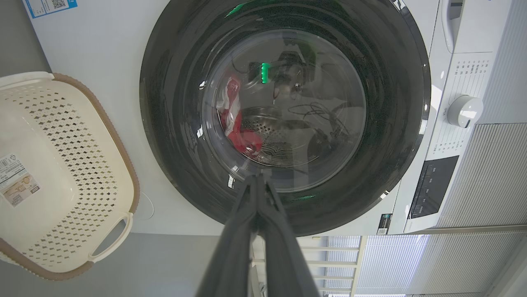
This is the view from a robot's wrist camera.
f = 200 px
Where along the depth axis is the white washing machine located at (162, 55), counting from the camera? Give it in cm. 29.2cm.
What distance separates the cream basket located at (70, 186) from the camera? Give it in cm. 39.8cm.
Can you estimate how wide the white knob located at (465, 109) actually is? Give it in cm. 5.5cm.
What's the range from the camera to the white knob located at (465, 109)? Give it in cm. 33.7cm.
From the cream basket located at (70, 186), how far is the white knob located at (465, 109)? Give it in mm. 769mm.
